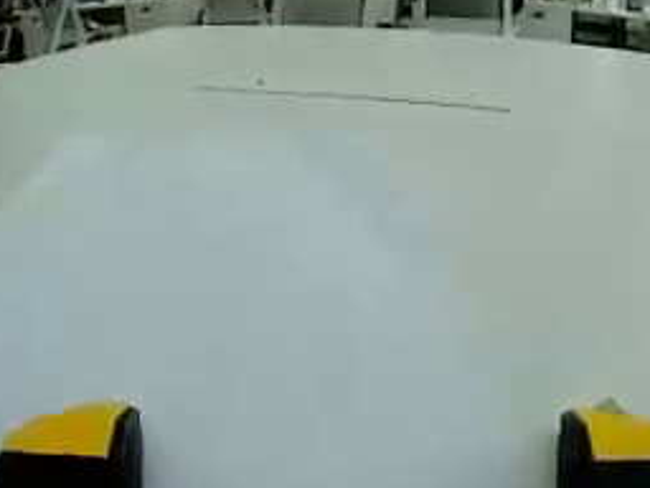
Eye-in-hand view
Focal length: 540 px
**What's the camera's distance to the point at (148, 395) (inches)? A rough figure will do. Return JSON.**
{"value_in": 5}

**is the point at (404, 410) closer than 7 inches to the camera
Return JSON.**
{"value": true}

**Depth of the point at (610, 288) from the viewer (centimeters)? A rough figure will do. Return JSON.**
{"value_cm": 18}

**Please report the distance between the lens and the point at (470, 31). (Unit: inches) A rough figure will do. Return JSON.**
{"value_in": 88}

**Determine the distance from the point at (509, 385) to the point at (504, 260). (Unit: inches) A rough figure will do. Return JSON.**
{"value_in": 3}

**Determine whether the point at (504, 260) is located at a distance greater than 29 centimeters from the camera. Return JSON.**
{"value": false}

